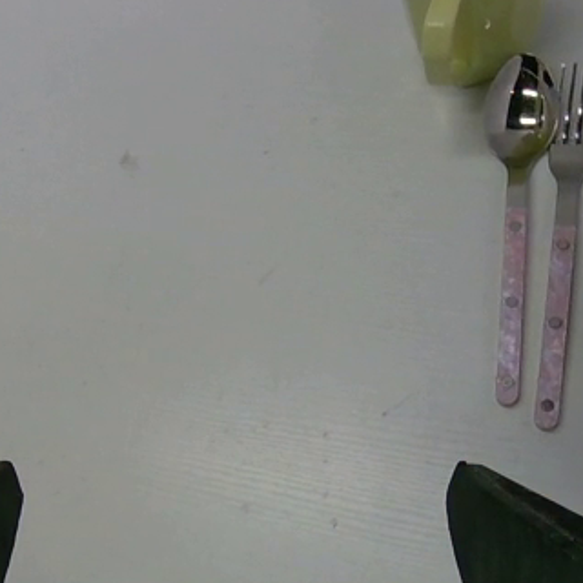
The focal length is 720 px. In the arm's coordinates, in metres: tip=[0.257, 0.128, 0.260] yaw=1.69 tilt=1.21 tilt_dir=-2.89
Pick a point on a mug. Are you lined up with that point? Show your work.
Mug: at (469, 4)
Spot straight below the gripper: (396, 564)
Gap right in the image ≈ 0.069 m
Gap up in the image ≈ 0.278 m
Image right, in the arm's axes = (cos(yaw), sin(yaw)) = (cos(1.69), sin(1.69)) = (-0.119, 0.993)
Image up, in the arm's axes = (-sin(yaw), cos(yaw)) = (-0.993, -0.119)
Move = gap right × image right + gap up × image up = 0.069 × (-0.119, 0.993) + 0.278 × (-0.993, -0.119) = (-0.284, 0.035) m
Target = tip + move = (0.257, 0.128) + (-0.284, 0.035) = (-0.027, 0.163) m
Distance to move = √((-0.284)² + 0.035²) = 0.286 m
Lined up (within 0.02 m)? 0.286 ≥ 0.02, so no
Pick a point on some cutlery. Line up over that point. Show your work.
Cutlery: at (518, 214)
Spot straight below the gripper: (396, 564)
Gap right in the image ≈ 0.084 m
Gap up in the image ≈ 0.193 m
Image right, in the arm's axes = (cos(yaw), sin(yaw)) = (cos(1.69), sin(1.69)) = (-0.119, 0.993)
Image up, in the arm's axes = (-sin(yaw), cos(yaw)) = (-0.993, -0.119)
Move = gap right × image right + gap up × image up = 0.084 × (-0.119, 0.993) + 0.193 × (-0.993, -0.119) = (-0.202, 0.060) m
Target = tip + move = (0.257, 0.128) + (-0.202, 0.060) = (0.055, 0.188) m
Distance to move = √((-0.202)² + 0.060²) = 0.211 m
Lined up before the move (within 0.02 m)? 0.211 ≥ 0.02, so no
